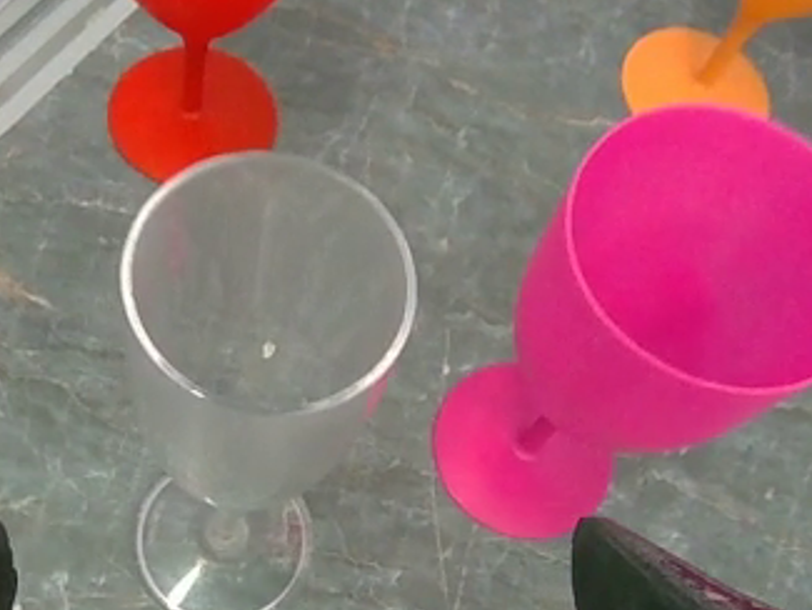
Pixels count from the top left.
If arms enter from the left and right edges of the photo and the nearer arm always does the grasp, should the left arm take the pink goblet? no
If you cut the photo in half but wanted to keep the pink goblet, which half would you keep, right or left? right
